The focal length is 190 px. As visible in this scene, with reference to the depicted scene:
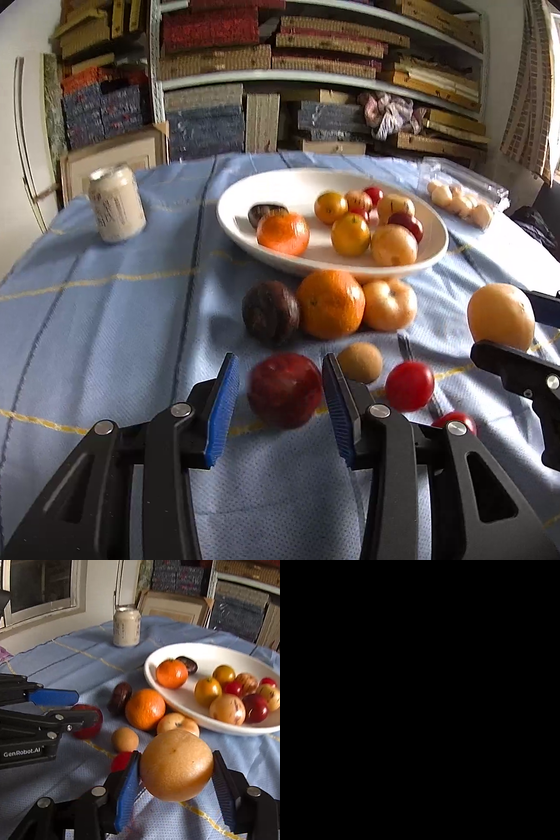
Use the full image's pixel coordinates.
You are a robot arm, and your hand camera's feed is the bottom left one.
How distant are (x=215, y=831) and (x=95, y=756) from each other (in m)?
0.137

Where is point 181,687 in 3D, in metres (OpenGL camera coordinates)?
(0.063, 0.019, -0.283)

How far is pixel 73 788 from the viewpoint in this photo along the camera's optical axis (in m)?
0.158

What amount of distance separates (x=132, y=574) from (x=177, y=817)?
5.698 feet

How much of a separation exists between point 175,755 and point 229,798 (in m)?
0.038

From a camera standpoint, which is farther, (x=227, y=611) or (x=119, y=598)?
(x=119, y=598)

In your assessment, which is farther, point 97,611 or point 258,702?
point 97,611

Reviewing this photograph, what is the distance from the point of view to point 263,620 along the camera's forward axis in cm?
102.1

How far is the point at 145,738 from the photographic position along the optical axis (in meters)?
0.205

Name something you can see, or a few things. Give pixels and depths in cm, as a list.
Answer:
- grapefruit [176, 765]: 9.4 cm

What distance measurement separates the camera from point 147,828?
0.128 meters

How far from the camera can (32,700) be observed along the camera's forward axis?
0.562 ft

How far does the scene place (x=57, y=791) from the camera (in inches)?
6.07

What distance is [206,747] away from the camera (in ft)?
0.340

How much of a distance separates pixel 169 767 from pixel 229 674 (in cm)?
22.6

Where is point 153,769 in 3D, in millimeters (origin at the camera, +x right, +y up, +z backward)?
(7, -38, -99)

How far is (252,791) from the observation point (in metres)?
0.063

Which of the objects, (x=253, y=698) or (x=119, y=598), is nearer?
(x=253, y=698)
